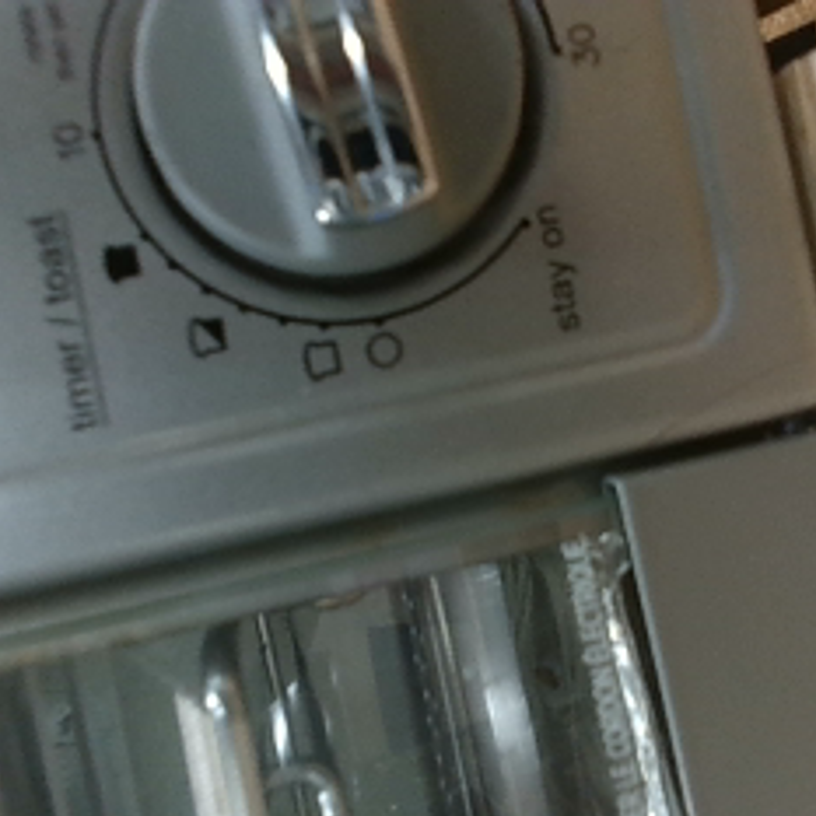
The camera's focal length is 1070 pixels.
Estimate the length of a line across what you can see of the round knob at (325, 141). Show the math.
Real size ≈ 3.3 cm
Endpoints: (145, 141), (513, 141)
Size in the image = 513 - 145 = 368 px
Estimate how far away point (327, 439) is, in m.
0.100
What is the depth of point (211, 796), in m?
0.107
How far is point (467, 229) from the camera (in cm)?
10.2
